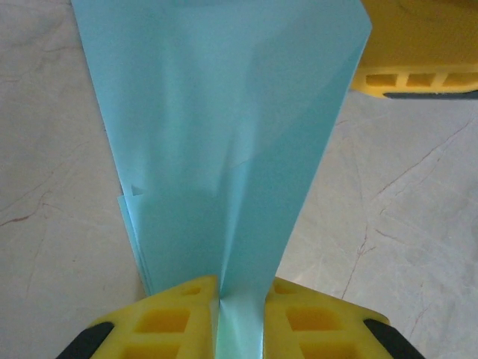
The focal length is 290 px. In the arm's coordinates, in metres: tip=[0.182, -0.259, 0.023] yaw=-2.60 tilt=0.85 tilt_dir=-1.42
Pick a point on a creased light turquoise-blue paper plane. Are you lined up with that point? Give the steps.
Creased light turquoise-blue paper plane: at (221, 93)
Where the gripper would land if lowered vertically: (237, 291)
Offset right in the image ≈ -0.008 m
Offset up in the image ≈ 0.069 m
Image right, in the arm's axes = (cos(yaw), sin(yaw)) = (cos(-2.60), sin(-2.60)) = (-0.857, -0.516)
Image up, in the arm's axes = (-sin(yaw), cos(yaw)) = (0.516, -0.857)
Move = offset right × image right + offset up × image up = -0.008 × (-0.857, -0.516) + 0.069 × (0.516, -0.857) = (0.042, -0.055) m
Goal = tip + move = (0.182, -0.259) + (0.042, -0.055) = (0.224, -0.314) m
Distance to move = √(0.042² + (-0.055)²) = 0.069 m
Lined up (within 0.02 m)? 0.069 ≥ 0.02, so no
